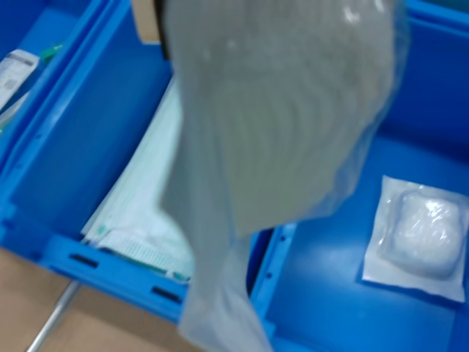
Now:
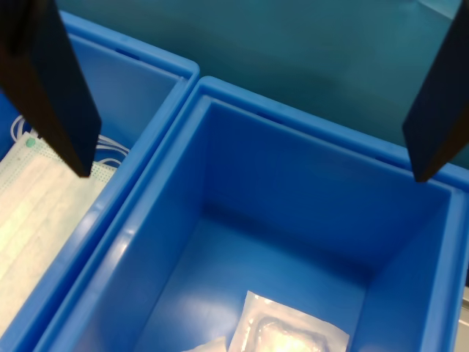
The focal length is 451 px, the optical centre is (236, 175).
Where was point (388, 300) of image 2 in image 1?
out of view
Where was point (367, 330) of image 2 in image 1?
out of view
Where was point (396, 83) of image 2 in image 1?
out of view
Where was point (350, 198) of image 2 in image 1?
out of view
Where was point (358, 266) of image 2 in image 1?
out of view
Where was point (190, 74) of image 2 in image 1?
out of view
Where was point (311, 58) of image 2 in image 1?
out of view
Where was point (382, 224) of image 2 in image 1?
out of view
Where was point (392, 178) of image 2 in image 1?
out of view
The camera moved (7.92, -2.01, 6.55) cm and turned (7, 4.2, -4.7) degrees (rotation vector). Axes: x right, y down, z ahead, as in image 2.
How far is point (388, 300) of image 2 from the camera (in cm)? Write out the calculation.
Same point in image 1: out of view, so can't triangulate
Depth: about 26.1 cm
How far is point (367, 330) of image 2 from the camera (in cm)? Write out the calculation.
Same point in image 1: out of view, so can't triangulate
Depth: about 27.5 cm
